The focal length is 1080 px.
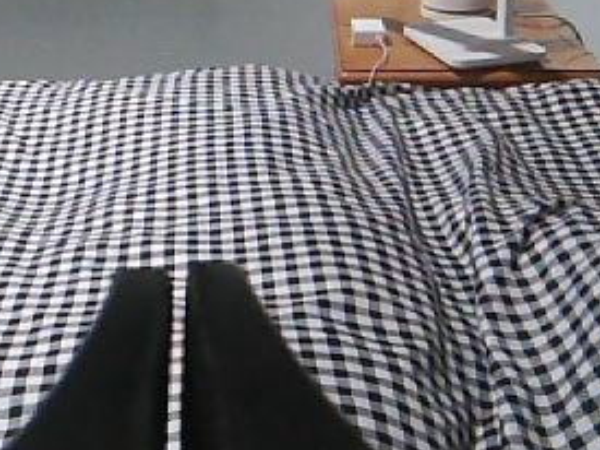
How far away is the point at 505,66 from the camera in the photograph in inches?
68.11

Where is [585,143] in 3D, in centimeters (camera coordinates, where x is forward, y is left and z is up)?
(134.3, -34.0, 10.1)

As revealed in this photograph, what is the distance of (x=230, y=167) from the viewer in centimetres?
114.1

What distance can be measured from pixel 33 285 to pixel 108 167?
254 mm

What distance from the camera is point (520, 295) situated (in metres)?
0.984

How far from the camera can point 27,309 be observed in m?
0.909

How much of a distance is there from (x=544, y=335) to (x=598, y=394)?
0.087 meters

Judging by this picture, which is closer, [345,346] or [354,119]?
[345,346]

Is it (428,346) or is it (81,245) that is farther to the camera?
(81,245)

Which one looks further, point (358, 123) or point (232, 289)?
point (358, 123)

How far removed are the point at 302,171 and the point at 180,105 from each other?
9.53 inches

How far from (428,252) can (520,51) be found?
77.1 cm

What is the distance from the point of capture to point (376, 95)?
1501 millimetres

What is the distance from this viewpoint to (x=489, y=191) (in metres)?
1.173

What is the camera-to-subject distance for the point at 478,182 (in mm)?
1191

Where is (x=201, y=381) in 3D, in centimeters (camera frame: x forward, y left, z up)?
(9.6, 0.9, -1.3)

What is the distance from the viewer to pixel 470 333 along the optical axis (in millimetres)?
952
